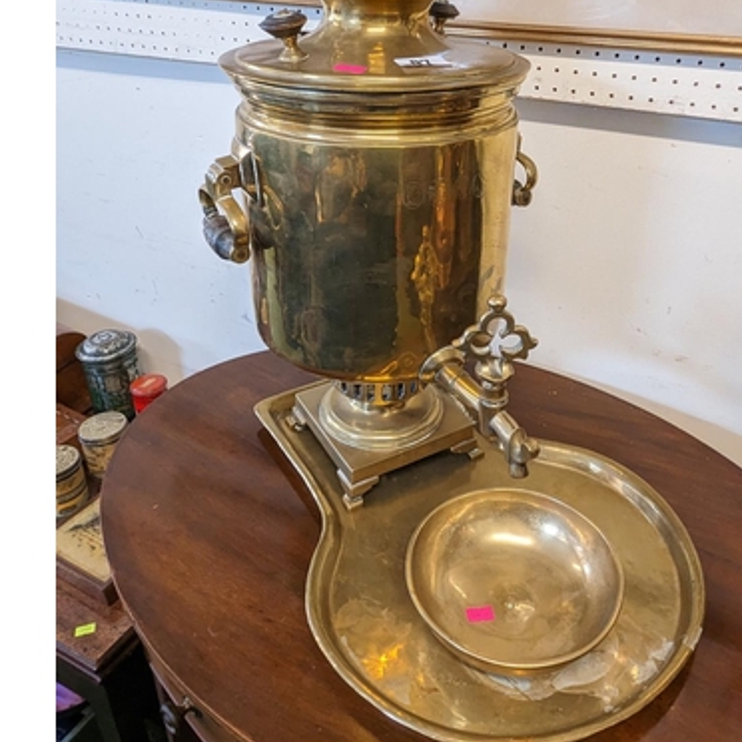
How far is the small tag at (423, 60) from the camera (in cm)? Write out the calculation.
Endpoints: (394, 61), (450, 61)
True span ≈ 5.1 cm
Span in pixels = 450 - 394 = 56 px
Focal length ≈ 700 px
Depth = focal length · true span / span in pixels = 700 · 5.1 / 56 = 63.7 cm
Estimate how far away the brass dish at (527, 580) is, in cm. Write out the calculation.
Endpoints: (404, 580), (624, 580)
True span ≈ 21.5 cm
Span in pixels = 624 - 404 = 220 px
Depth = focal length · true span / span in pixels = 700 · 21.5 / 220 = 68.4 cm
